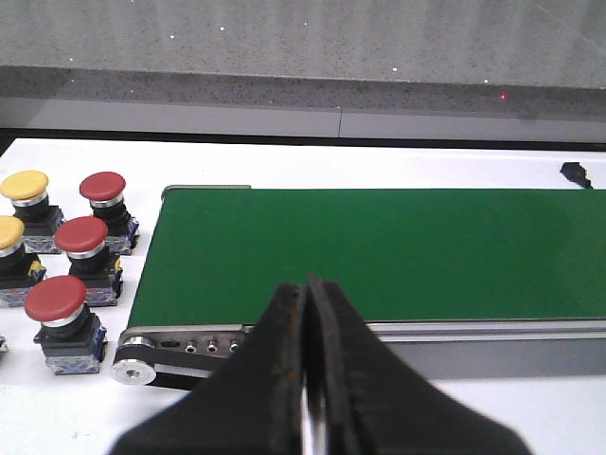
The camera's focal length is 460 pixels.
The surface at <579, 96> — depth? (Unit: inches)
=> 22.7 inches
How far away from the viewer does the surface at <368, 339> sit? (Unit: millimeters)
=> 86 millimeters
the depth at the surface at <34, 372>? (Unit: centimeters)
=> 35.1 centimeters
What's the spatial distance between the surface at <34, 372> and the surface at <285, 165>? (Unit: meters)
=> 0.334 meters
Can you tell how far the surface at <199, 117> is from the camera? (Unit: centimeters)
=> 58.6 centimeters
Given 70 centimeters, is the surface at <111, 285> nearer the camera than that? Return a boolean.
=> true
